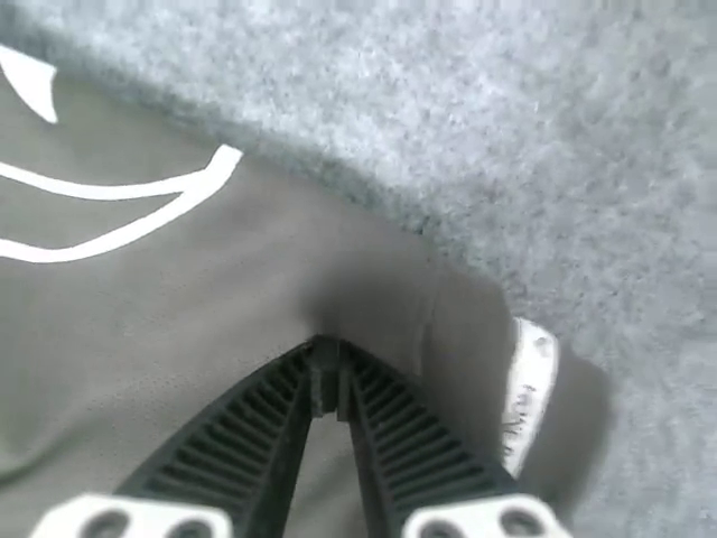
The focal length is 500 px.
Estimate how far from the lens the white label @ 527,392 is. The camera is 139 mm from the white label @ 527,392.
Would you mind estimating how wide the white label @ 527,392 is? 12 mm wide.
